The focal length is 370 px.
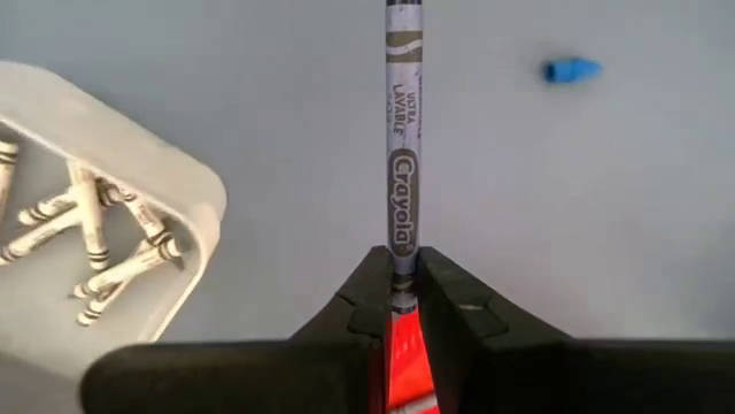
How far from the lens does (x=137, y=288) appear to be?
0.21 meters

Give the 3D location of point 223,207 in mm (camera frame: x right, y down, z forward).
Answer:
(-74, 0, 193)

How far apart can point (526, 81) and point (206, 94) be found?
6.01 inches

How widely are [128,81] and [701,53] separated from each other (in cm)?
27.0

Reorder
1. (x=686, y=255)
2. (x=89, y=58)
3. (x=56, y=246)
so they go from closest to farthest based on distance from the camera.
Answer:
(x=89, y=58), (x=56, y=246), (x=686, y=255)

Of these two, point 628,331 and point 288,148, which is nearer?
point 288,148

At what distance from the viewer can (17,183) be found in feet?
0.61

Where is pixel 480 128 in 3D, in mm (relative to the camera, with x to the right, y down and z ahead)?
(57, -40, 186)

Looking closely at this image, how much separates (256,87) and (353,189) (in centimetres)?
6.8

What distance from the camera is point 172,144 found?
184mm

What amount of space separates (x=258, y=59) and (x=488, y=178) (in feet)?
0.42

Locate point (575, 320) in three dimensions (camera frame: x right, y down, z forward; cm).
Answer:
(13.5, 7.2, 23.9)

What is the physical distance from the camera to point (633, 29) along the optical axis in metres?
0.17

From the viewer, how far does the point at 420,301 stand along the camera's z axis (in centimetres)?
9.6

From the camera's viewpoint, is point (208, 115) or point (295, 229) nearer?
point (208, 115)

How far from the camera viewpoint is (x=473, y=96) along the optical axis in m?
0.18

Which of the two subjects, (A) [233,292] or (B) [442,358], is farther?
(A) [233,292]

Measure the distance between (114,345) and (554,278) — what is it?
0.899 ft

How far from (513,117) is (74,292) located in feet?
0.85

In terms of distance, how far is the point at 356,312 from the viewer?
0.07m

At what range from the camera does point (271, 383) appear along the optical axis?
0.116ft

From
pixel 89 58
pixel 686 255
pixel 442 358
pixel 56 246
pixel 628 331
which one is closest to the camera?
pixel 442 358

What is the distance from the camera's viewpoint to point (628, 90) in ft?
0.59
